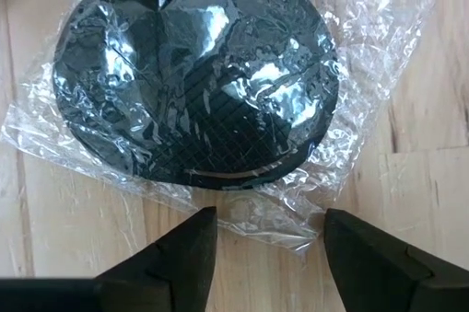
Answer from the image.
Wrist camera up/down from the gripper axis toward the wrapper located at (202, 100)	Up.
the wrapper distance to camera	9.7 cm.
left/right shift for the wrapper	Left by 2.4 cm.
